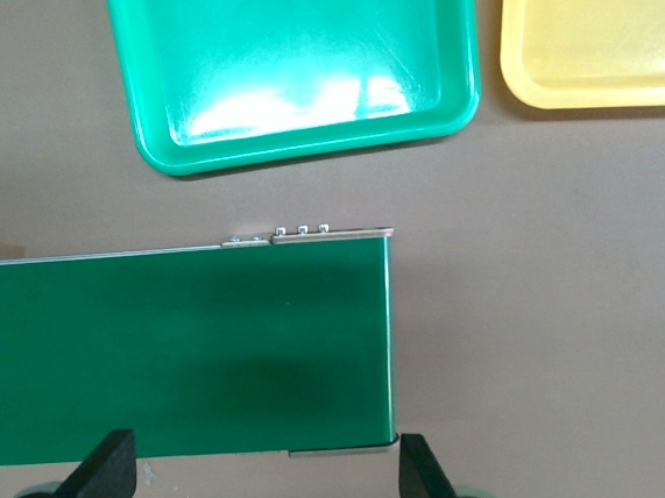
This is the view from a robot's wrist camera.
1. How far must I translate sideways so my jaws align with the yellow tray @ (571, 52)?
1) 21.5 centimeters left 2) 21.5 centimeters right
2
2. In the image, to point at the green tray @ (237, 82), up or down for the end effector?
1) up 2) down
1
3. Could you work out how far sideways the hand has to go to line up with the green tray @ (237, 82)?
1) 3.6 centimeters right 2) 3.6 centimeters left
2
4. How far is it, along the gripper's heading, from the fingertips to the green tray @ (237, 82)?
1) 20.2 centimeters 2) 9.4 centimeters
1
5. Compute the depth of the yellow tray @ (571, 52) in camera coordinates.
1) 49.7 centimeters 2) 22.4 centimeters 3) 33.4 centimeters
3
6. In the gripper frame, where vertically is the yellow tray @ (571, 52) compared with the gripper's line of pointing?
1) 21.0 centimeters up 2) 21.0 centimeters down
1
